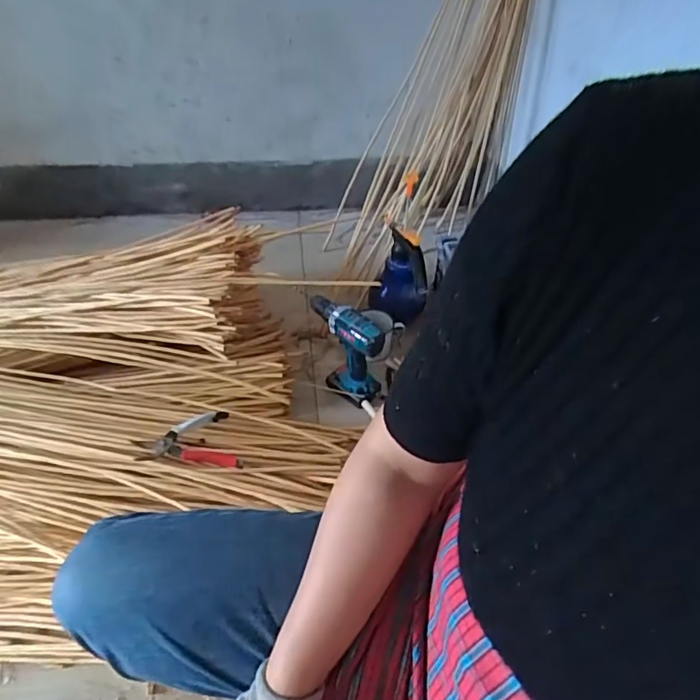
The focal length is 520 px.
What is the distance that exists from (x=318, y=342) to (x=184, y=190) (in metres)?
0.698

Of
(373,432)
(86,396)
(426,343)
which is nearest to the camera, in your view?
(426,343)

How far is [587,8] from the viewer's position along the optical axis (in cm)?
108.0

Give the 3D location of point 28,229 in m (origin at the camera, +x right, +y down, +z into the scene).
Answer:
(-0.936, -0.350, 1.521)

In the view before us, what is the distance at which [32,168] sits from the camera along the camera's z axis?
4.676 feet

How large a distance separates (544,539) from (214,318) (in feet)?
2.678

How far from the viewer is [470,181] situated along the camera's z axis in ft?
5.395

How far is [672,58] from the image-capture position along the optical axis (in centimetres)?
111.7

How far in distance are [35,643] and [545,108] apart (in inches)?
58.54

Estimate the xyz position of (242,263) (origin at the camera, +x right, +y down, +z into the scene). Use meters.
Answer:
(-0.227, -0.181, 1.099)

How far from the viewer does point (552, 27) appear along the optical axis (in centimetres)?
124.0

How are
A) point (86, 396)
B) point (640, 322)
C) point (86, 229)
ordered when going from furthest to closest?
point (86, 229)
point (86, 396)
point (640, 322)

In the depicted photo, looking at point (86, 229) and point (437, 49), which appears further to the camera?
point (86, 229)

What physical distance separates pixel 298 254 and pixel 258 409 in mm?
645

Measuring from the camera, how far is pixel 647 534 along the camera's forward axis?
0.203 metres

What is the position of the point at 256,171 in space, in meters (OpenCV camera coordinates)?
(-0.277, -0.528, 1.544)

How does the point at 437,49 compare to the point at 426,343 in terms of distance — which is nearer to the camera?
the point at 426,343

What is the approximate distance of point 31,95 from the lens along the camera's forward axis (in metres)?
1.224

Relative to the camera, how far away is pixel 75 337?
3.293 ft

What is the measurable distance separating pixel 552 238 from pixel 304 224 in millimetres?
1551

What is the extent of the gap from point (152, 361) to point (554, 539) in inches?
36.30

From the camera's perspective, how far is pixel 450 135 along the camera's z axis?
4.914ft
